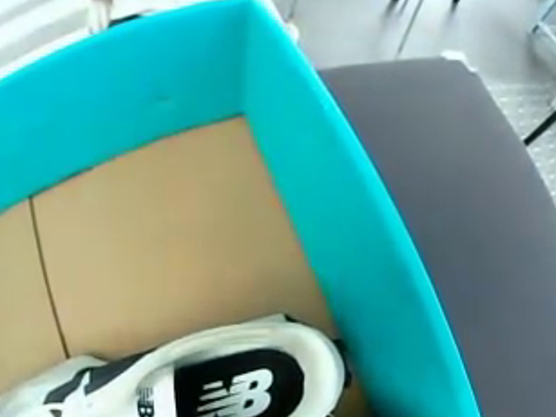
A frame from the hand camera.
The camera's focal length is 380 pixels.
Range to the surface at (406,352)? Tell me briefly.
187 millimeters from the camera.
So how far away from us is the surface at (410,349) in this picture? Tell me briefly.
I'd say 181 millimeters.
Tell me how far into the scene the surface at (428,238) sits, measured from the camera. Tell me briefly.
The surface at (428,238) sits about 333 millimeters away.
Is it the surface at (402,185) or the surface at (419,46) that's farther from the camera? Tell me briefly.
The surface at (419,46) is more distant.
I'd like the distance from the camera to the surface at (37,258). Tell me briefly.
Close to 279 millimeters.
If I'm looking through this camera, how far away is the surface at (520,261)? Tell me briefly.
The surface at (520,261) sits about 336 millimeters away.
